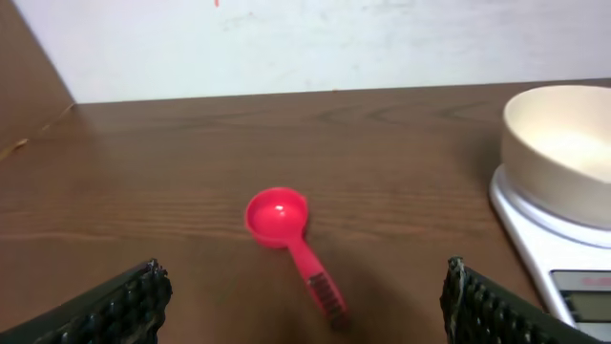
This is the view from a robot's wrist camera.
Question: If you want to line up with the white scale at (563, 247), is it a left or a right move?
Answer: right

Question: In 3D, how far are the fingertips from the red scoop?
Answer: approx. 267 millimeters

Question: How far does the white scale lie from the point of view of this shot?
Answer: approx. 270 millimeters

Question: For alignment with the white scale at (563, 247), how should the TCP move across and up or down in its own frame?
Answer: 226 millimeters to the right / 106 millimeters down

